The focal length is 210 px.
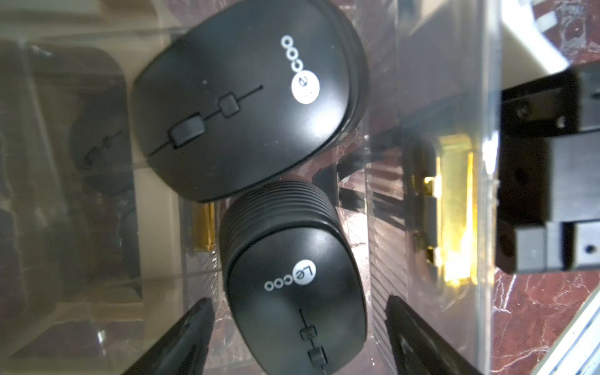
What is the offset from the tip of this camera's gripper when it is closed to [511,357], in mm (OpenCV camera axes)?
(240, 131, 141)

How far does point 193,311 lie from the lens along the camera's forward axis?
8.2 cm

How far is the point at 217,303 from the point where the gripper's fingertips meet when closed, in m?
0.151

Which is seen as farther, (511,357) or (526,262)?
(511,357)

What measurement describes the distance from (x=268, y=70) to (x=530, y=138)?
0.100 metres

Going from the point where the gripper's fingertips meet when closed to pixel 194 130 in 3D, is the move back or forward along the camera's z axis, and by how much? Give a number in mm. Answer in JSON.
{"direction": "back", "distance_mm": 17}

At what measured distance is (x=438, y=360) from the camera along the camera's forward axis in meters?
0.061

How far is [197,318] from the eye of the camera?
0.263 feet

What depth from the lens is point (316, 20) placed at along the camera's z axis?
0.228 feet

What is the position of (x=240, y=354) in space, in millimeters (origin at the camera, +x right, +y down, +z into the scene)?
(-61, 164, 218)

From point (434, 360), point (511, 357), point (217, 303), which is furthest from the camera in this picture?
point (511, 357)

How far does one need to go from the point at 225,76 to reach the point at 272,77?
0.017 metres

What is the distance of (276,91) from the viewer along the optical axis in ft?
0.248

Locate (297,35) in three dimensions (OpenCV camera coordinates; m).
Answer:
(-0.001, -0.047, 0.070)

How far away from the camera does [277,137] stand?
0.265 feet

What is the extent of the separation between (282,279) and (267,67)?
3.00 inches

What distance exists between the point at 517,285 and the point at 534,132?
0.781 ft

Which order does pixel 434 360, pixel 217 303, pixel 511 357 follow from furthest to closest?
pixel 511 357, pixel 217 303, pixel 434 360

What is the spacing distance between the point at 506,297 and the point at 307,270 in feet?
0.896

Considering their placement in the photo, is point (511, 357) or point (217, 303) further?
point (511, 357)

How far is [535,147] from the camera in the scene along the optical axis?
78 mm

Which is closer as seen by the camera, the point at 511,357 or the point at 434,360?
the point at 434,360

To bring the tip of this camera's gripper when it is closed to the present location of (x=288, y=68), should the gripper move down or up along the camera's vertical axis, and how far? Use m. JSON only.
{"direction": "up", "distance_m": 0.089}

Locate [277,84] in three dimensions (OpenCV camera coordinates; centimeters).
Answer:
(-0.8, -3.4, 7.5)

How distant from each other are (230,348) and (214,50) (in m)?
0.251

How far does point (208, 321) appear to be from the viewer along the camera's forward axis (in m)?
0.090

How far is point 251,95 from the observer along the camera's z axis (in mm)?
76
